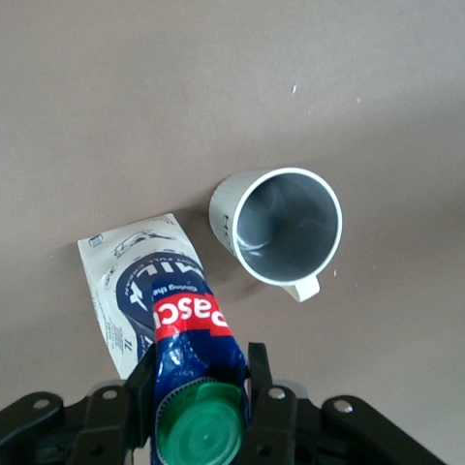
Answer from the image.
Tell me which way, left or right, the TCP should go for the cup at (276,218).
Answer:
Pretty sure it's right.
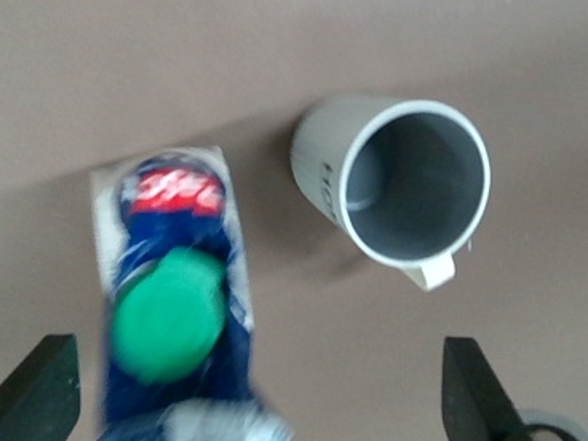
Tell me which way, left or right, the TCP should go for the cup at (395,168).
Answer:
Pretty sure it's right.
